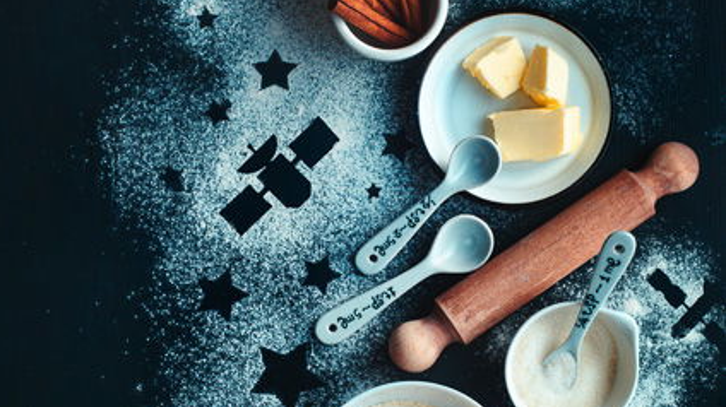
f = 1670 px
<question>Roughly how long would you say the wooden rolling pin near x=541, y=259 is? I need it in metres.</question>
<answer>That's around 0.235 m.</answer>
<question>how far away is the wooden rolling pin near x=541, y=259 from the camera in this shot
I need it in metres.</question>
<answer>That's 1.077 m.</answer>
